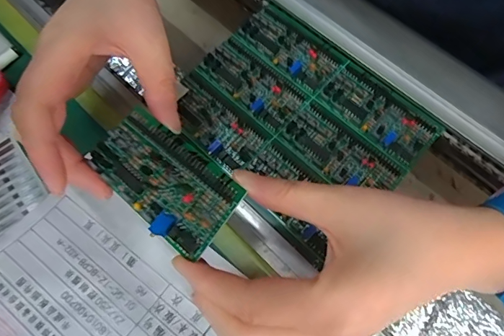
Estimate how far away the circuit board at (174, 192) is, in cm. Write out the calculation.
Endpoints: (107, 132), (219, 228)
Physical size ≈ 7.3 cm
Size in pixels = √((219 - 107)² + (228 - 132)²) = 148 px
Focal length ≈ 420 px
Distance from the camera = focal length × physical size / size in pixels = 420 × 7.3 / 148 = 20.7 cm
